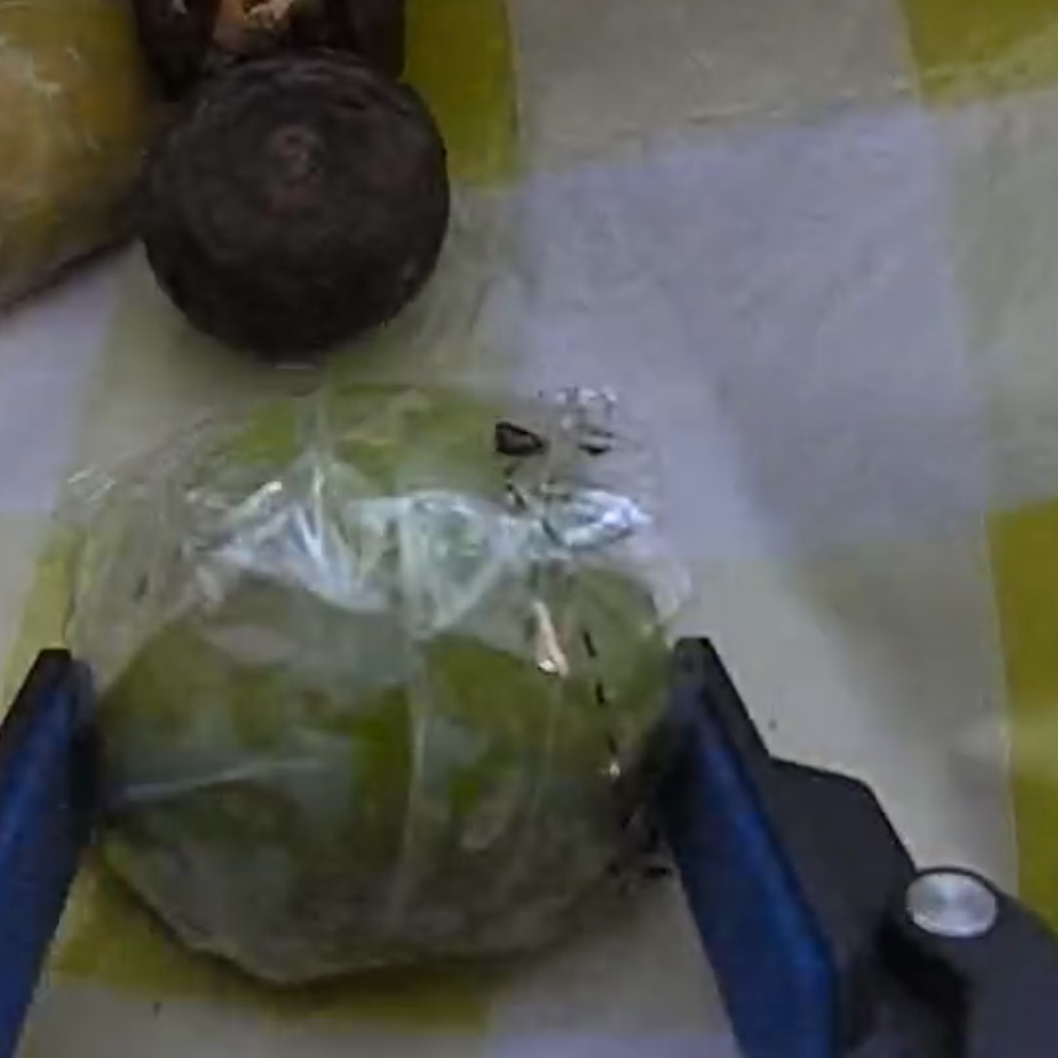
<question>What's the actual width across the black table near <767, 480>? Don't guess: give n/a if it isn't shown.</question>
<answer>n/a</answer>
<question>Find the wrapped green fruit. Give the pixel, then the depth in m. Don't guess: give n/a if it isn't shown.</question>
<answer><389, 714>, 0.093m</answer>
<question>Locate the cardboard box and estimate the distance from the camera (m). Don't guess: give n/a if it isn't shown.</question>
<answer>n/a</answer>
